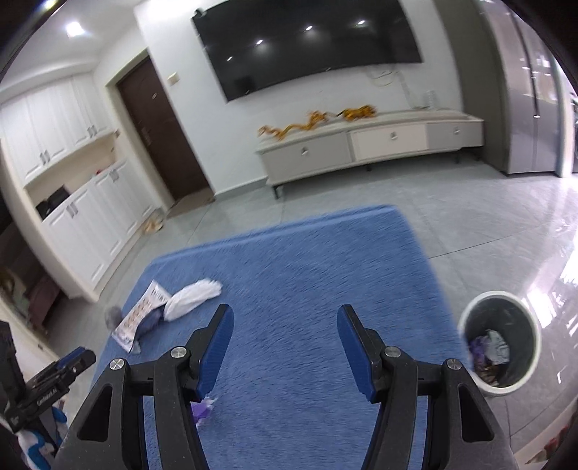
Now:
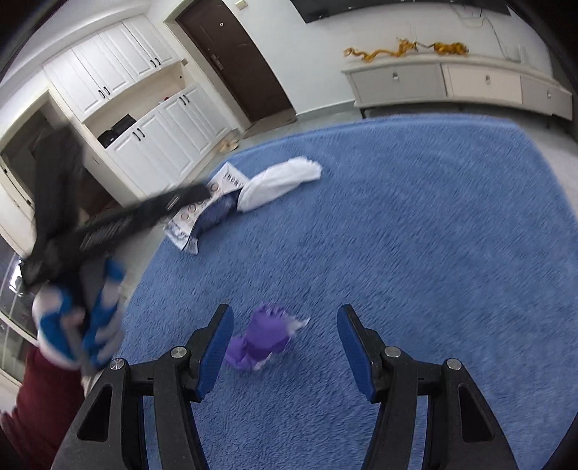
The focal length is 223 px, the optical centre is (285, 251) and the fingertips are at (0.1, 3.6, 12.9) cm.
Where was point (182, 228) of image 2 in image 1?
[126, 334]
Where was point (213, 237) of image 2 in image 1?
[150, 340]
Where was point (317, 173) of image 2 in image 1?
[217, 291]
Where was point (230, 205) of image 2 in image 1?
[159, 316]
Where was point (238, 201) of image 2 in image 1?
[164, 313]
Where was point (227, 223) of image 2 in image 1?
[159, 329]
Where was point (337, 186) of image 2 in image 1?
[232, 300]
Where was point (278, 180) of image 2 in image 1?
[190, 298]
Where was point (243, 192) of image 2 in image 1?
[167, 307]
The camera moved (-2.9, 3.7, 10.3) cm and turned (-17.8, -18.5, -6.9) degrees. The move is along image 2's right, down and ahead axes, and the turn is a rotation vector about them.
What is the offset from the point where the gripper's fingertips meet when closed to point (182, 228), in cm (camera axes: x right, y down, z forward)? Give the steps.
Match in image 1: (126, 334)
Lens distortion: too large to triangulate
Depth by eye ≈ 26.1 cm
Right of the camera ≈ -13.1 cm
Down from the camera ≈ -2.9 cm
From the fingertips = (right, down, depth) - fingertips = (-13.1, -2.9, 26.1) - (0.1, 3.6, 12.9) = (-13.2, -6.5, 13.2) cm
Would closing now pinch that exact spot? no
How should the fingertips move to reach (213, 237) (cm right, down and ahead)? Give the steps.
Match in image 1: (150, 340)
Lens distortion: too large to triangulate
Depth by eye ≈ 28.1 cm
Right of the camera ≈ -9.4 cm
Down from the camera ≈ -1.8 cm
From the fingertips = (right, down, depth) - fingertips = (-9.4, -1.8, 28.1) - (0.1, 3.6, 12.9) = (-9.5, -5.4, 15.2) cm
Would closing now pinch that exact spot? no
